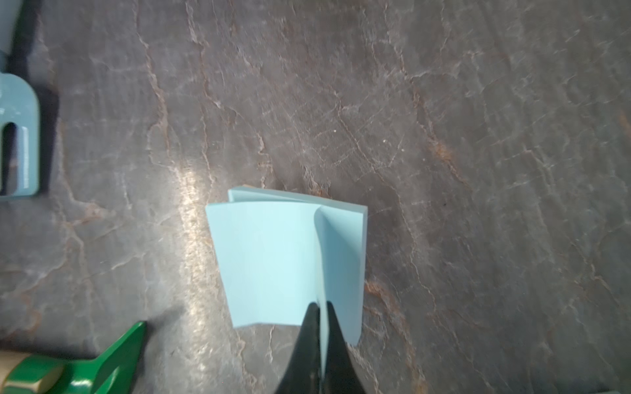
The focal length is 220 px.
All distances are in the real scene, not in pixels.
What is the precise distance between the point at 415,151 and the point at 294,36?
0.126 m

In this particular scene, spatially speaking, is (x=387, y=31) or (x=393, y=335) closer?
(x=393, y=335)

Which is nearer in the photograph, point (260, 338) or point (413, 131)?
point (260, 338)

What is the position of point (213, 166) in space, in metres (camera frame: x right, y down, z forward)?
(-0.075, -0.017, 0.160)

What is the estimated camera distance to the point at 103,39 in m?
0.164

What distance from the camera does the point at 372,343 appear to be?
6.16 inches

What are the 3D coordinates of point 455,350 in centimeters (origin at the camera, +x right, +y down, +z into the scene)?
(10.0, 10.8, 16.0)

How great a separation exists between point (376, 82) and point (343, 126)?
43mm

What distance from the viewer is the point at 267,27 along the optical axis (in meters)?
0.173

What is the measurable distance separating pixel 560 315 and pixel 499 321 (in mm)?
50

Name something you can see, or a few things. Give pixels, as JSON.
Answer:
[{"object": "blue page", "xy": [263, 259]}]

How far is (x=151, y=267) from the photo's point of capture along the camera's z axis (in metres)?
0.151

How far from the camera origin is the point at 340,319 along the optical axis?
0.384ft

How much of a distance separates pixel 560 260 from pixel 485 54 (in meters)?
0.165

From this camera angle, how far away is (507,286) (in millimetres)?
167

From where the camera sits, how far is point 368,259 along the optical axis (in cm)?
16.1

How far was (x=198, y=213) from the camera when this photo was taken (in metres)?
0.157

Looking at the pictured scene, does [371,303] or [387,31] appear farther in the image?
[387,31]
